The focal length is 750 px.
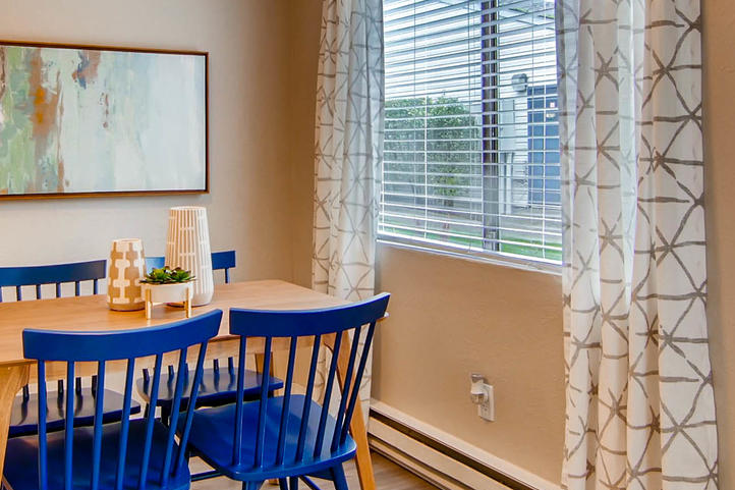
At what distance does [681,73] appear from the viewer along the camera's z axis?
2091mm

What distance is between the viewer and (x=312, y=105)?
3.80 meters

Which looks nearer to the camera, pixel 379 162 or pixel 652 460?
pixel 652 460

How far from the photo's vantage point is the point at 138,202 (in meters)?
3.51

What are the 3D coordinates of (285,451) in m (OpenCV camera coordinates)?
(-0.24, 0.57, 2.17)

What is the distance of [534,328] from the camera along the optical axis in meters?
2.72

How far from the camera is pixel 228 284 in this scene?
2746 millimetres

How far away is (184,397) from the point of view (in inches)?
103

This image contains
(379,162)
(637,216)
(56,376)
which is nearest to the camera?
(56,376)

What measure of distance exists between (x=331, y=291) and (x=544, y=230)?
44.6 inches

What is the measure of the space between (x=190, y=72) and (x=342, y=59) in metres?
0.78

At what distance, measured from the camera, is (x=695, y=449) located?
2.15 metres

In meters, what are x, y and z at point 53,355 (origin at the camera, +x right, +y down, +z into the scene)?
(-0.71, 0.25, 1.64)

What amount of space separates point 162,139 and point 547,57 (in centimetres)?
183

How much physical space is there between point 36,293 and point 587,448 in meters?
2.04

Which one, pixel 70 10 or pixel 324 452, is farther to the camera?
pixel 70 10

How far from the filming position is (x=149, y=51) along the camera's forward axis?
11.2 feet

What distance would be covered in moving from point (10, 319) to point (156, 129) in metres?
1.55

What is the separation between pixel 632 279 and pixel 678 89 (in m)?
0.53

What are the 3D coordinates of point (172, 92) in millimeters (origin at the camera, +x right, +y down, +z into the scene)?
(-955, -746, 3506)

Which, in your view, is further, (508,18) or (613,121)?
(508,18)

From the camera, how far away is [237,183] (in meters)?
3.82

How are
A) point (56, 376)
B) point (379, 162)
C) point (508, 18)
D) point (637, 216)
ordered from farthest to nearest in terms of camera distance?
point (379, 162) → point (508, 18) → point (637, 216) → point (56, 376)
